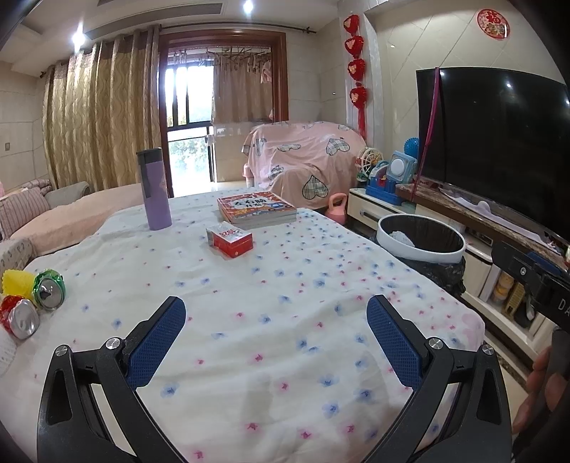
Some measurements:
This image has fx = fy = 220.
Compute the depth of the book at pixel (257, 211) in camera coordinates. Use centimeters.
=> 49.5
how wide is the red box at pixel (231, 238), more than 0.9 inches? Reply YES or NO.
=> YES
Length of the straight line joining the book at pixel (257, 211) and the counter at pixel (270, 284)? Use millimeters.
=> 234
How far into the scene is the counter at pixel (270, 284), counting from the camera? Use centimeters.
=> 29.7
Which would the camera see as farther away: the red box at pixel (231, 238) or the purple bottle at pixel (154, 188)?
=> purple bottle
